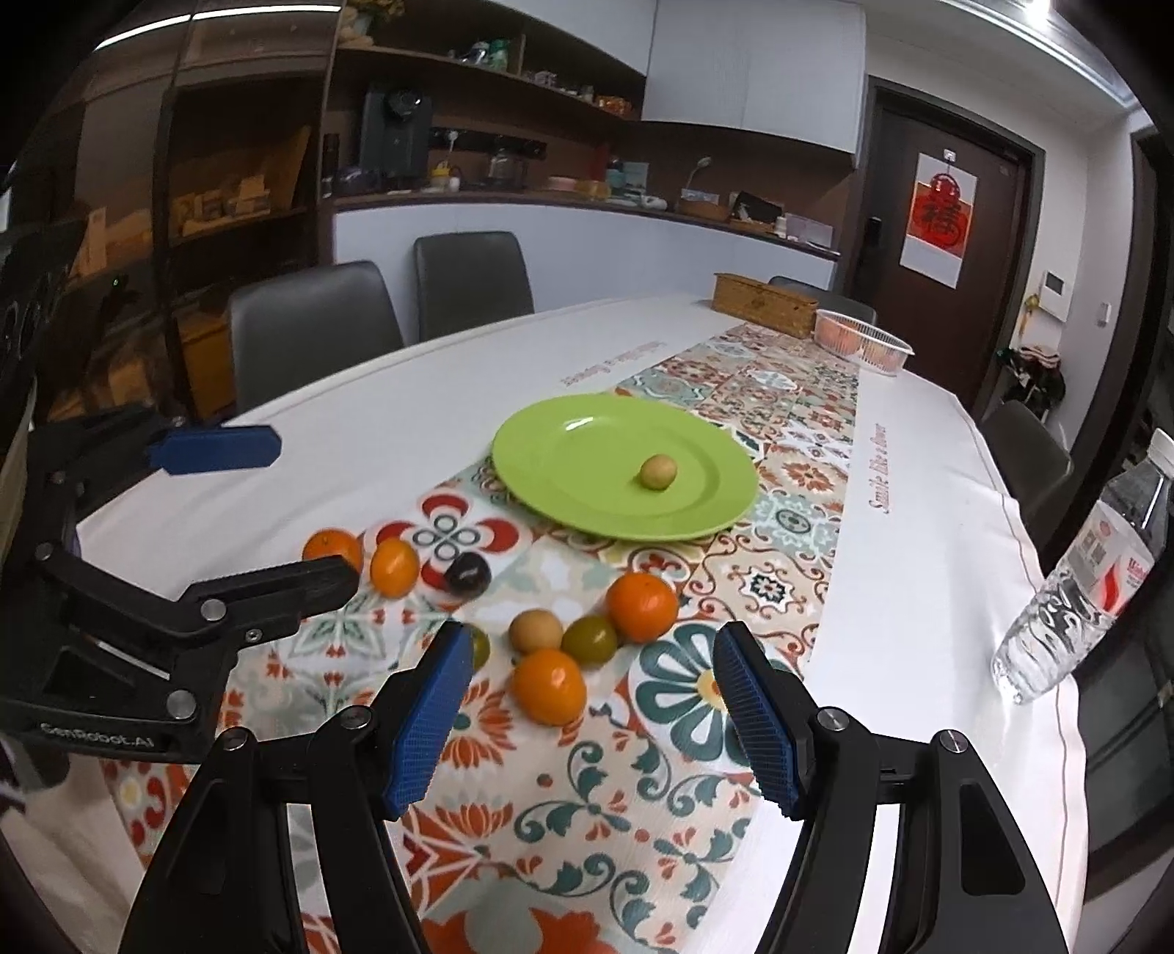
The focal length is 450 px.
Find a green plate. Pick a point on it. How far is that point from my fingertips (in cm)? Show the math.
Where the fingertips would meet: at (597, 630), depth ≈ 12.9 cm
Green plate: at (569, 455), depth ≈ 38.3 cm
Forward = object depth − fingertip depth = 38.3 − 12.9 = 25.4 cm
Right of the fingertips ≈ -2.2 cm
Down from the fingertips ≈ -7.9 cm
Total distance = √(forward² + right² + down²) = √(25.4² + (-2.2)² + (-7.9)²) = 26.7 cm
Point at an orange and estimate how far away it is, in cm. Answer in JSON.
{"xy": [548, 684], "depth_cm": 18.9}
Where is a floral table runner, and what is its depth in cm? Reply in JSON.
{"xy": [596, 836], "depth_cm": 15.5}
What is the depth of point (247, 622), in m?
0.087
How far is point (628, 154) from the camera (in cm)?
192.4
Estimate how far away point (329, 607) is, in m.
0.117
